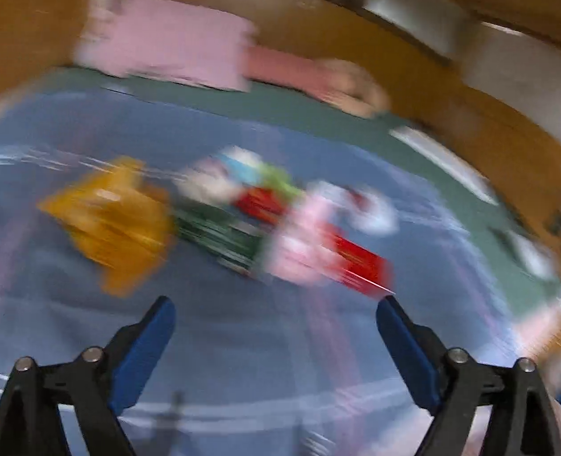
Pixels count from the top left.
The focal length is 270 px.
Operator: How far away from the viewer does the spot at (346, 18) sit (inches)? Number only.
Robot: 42.7
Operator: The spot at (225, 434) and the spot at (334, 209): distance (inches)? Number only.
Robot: 13.7
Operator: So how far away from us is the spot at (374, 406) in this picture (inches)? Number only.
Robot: 8.2
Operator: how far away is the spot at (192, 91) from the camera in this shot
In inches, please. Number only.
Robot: 26.1
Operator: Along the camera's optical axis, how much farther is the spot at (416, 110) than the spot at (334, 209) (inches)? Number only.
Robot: 42.8
